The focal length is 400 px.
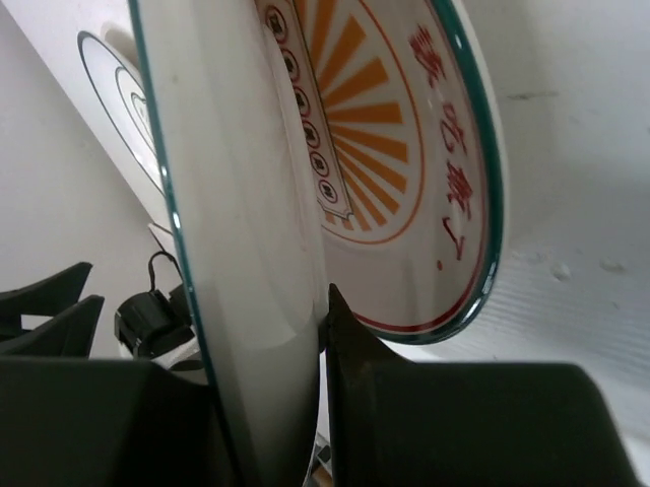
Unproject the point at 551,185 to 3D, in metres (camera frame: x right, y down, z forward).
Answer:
(0.061, -0.017, 0.106)

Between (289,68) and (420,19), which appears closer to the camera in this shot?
(420,19)

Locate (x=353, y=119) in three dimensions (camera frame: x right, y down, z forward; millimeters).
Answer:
(10, -45, 136)

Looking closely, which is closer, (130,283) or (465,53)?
(465,53)

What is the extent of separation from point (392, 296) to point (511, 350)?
5.3 centimetres

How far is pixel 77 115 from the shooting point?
0.73m

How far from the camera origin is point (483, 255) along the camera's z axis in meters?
0.12

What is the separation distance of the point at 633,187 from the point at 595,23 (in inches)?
1.47

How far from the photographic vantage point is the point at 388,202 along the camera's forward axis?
14.8cm

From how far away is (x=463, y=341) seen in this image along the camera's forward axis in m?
0.18

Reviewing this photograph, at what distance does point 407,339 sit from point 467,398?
145 mm

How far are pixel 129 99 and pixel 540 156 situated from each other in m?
0.36

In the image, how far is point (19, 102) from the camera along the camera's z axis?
67.9 cm

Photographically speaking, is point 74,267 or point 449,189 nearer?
point 449,189

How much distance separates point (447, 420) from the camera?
0.104 ft

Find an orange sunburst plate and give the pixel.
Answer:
(239, 223)

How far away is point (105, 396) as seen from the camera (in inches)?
1.29

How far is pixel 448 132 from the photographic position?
0.11 meters
